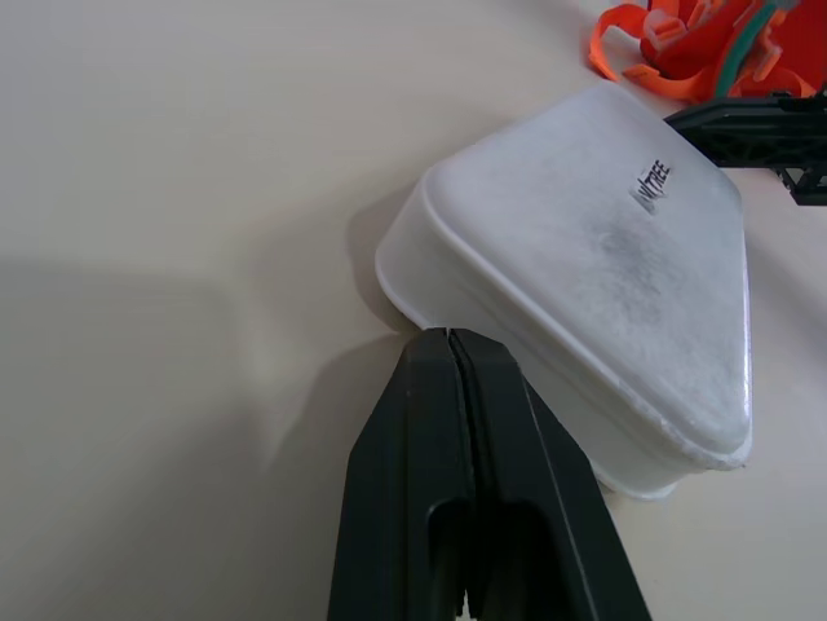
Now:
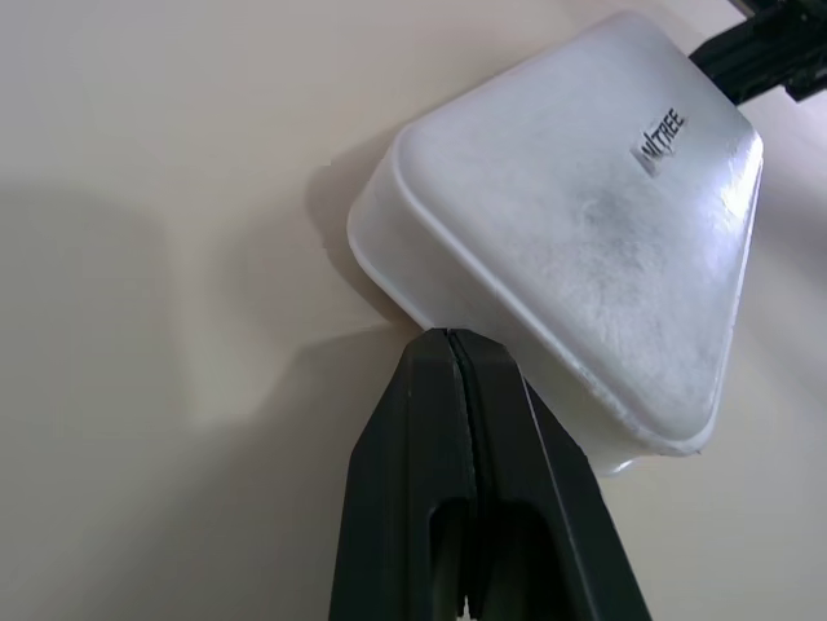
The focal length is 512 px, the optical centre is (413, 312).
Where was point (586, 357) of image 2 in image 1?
moved
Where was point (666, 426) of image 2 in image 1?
moved
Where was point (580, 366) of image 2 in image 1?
moved
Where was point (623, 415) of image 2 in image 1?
moved
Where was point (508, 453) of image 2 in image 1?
on the gripper
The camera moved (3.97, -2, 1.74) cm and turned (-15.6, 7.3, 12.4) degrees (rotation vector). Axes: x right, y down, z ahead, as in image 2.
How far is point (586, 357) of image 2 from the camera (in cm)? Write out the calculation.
In image 1: it moved, so can't triangulate
Depth ≈ 8.5 cm
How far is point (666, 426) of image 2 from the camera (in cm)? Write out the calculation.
In image 1: it moved, so can't triangulate
Depth ≈ 8.5 cm
